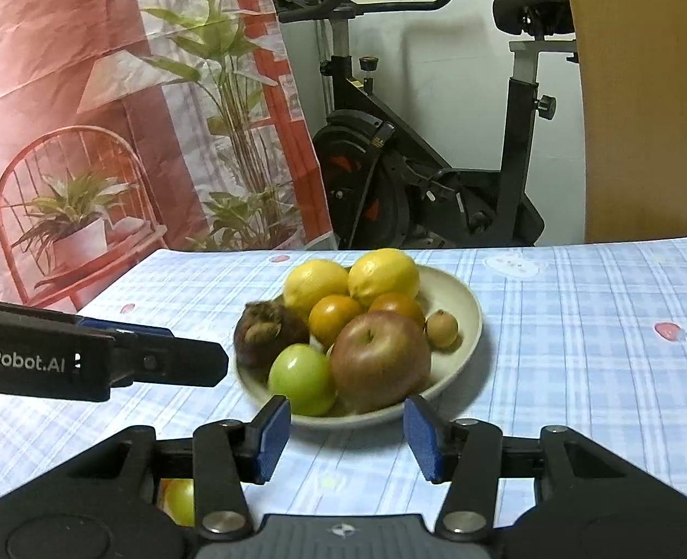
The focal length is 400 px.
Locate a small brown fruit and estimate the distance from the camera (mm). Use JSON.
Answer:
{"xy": [443, 328], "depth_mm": 284}

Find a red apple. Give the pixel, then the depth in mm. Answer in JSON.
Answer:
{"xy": [379, 361], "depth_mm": 226}

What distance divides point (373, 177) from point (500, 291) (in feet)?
2.95

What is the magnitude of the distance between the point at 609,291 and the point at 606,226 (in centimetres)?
20.8

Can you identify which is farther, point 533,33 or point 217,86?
point 217,86

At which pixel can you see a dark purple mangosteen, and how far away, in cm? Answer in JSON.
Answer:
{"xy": [263, 333], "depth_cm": 27.8}

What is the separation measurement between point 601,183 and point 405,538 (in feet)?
1.73

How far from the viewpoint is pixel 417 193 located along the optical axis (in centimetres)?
116.3

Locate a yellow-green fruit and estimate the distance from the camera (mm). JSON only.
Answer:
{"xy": [179, 501], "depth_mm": 174}

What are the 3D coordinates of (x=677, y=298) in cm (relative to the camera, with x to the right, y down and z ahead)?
(29.0, 1.2, 26.8)

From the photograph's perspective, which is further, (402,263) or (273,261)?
(273,261)

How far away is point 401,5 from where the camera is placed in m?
1.02

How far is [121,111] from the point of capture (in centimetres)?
81.2

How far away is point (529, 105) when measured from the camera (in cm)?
74.2

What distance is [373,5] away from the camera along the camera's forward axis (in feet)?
3.44

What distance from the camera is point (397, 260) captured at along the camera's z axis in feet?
1.07

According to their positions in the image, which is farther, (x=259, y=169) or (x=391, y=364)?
(x=259, y=169)

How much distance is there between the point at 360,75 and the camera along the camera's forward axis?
44.39 inches

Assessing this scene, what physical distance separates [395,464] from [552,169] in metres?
1.08

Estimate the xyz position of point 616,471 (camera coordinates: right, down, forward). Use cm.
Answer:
(5.5, 3.7, 6.1)

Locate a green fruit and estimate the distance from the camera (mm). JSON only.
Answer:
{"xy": [303, 380], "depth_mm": 247}

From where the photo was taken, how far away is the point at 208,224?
1045mm
